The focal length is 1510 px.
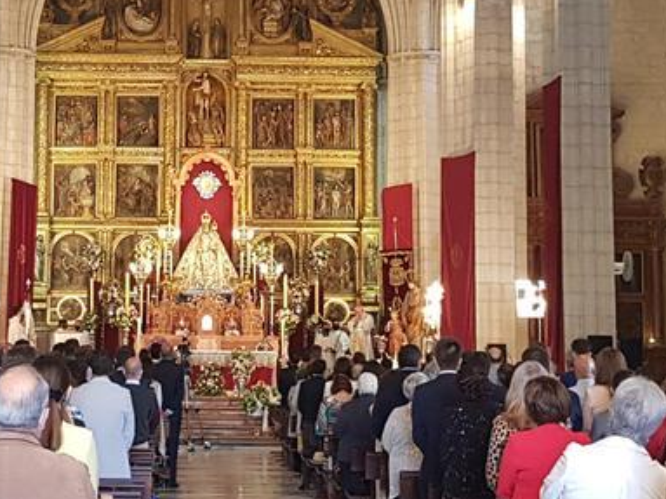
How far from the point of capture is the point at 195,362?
26.4m

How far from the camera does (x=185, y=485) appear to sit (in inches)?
617

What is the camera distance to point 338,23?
106 ft

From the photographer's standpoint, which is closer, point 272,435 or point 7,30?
point 272,435

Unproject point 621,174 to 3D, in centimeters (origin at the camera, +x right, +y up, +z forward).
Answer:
(501, 131, 2688)

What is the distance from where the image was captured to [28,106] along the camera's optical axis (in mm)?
29466

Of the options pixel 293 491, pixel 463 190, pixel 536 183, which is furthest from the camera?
pixel 536 183

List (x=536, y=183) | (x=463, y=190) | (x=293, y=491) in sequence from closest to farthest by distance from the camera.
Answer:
1. (x=293, y=491)
2. (x=463, y=190)
3. (x=536, y=183)

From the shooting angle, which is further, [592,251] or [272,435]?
[272,435]

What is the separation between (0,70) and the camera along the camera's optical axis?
1095 inches

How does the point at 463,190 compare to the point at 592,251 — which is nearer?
the point at 592,251

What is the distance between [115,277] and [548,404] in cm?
2596

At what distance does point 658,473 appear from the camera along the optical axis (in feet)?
16.2

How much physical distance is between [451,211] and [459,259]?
0.84 metres

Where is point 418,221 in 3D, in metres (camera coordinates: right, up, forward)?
(1.54, 0.51, 27.93)

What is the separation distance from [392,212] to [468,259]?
7.74 meters

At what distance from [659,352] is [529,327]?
1.95 meters

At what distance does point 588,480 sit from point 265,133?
2755cm

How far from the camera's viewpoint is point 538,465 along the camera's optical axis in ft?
18.4

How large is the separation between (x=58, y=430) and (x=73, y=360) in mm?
7393

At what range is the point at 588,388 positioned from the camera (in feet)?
26.3

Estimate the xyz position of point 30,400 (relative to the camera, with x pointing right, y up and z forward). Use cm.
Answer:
(-89, -45, 442)

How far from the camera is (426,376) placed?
388 inches
